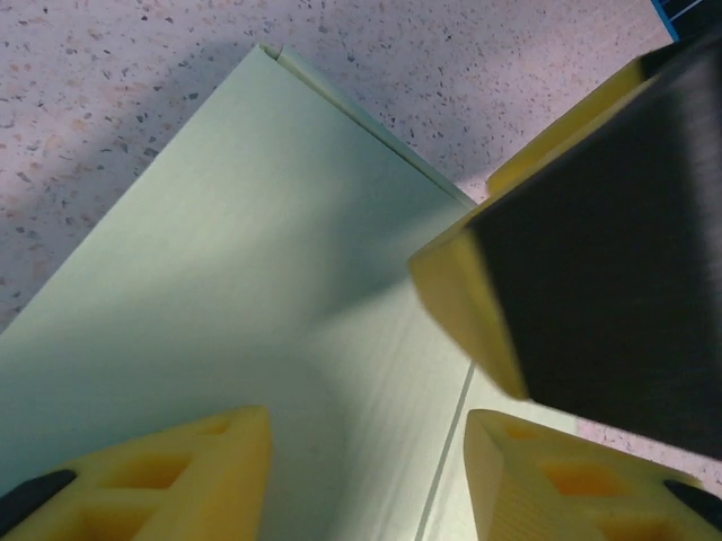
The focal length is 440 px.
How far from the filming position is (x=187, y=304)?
0.316ft

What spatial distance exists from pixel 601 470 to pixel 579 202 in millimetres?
42

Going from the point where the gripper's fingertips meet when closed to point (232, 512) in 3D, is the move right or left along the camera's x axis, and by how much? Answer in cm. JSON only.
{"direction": "left", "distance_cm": 2.2}

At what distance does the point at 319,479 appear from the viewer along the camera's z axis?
0.100 m

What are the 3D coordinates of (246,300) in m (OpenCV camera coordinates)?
(-0.027, 0.007, 0.103)

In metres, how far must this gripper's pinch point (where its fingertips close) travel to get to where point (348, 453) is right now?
0.016

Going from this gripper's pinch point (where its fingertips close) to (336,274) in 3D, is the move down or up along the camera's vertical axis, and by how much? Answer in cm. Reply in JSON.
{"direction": "up", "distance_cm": 3.3}

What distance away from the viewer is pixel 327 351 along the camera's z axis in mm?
110

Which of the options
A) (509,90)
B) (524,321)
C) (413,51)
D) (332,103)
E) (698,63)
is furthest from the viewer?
(509,90)

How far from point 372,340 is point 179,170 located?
0.064 metres

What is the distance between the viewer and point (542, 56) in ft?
0.934

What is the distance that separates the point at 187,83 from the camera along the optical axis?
15.6cm

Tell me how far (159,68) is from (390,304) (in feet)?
0.382

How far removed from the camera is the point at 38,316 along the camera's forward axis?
0.276 ft

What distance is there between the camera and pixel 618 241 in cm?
6.1

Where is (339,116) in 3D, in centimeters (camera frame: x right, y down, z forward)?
(-0.7, -4.6, 13.0)

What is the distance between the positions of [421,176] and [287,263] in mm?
56

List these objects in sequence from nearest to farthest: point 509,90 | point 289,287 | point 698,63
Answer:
point 698,63 → point 289,287 → point 509,90

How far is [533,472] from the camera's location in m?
0.064

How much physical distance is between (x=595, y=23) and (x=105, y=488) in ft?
1.370

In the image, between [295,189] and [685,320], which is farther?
[295,189]

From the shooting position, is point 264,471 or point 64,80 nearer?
point 264,471

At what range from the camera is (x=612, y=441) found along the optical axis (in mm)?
214

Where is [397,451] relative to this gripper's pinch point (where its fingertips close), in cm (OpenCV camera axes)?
(0.8, 1.2, 1.9)

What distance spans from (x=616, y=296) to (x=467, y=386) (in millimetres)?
72

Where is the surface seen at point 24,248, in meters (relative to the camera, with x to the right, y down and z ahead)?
(-0.092, -0.006, 0.119)

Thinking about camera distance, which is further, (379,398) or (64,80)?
(64,80)
